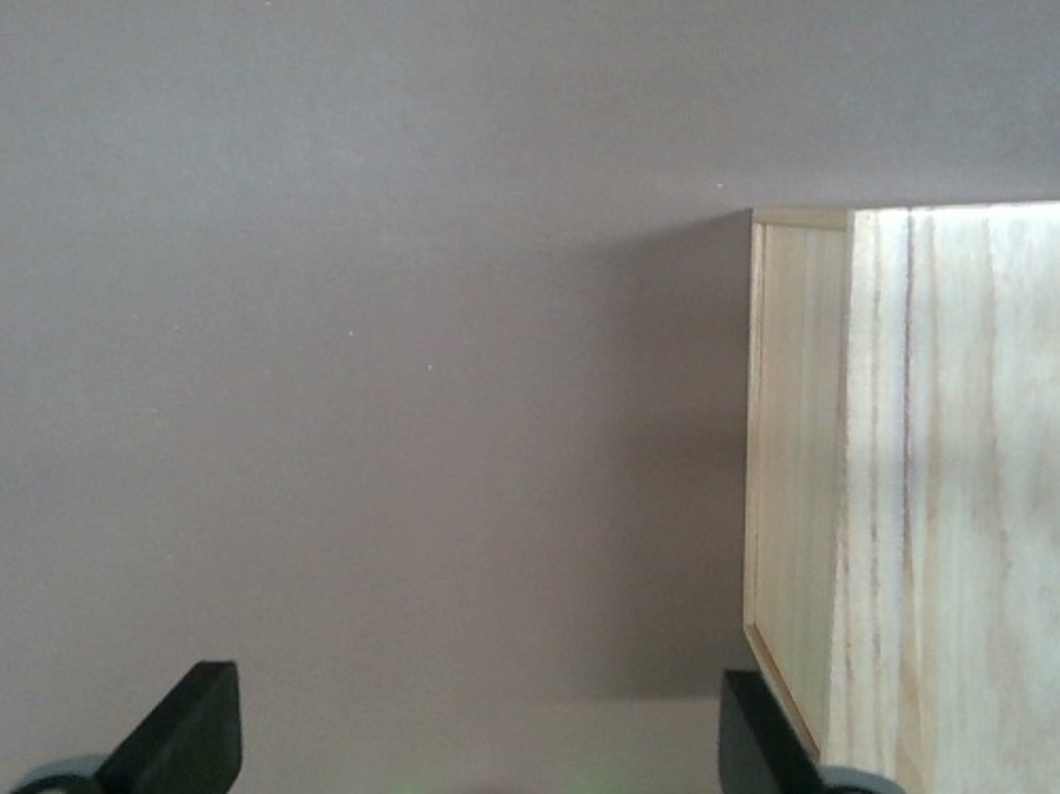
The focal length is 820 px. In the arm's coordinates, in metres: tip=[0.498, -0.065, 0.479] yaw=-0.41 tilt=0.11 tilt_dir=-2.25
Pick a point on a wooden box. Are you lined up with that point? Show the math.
Wooden box: at (974, 615)
Going straight down, the gripper lands at: (537, 366)
Offset right in the image ≈ 0.247 m
Offset up in the image ≈ -0.115 m
Image right, in the arm's axes = (cos(yaw), sin(yaw)) = (cos(-0.41), sin(-0.41)) = (0.917, -0.399)
Image up, in the arm's axes = (-sin(yaw), cos(yaw)) = (0.399, 0.917)
Move = offset right × image right + offset up × image up = 0.247 × (0.917, -0.399) + (-0.115) × (0.399, 0.917) = (0.181, -0.204) m
Target = tip + move = (0.498, -0.065) + (0.181, -0.204) = (0.679, -0.269) m
Distance to move = √(0.181² + (-0.204)²) = 0.273 m
Lined up (within 0.02 m)? 0.273 ≥ 0.02, so no
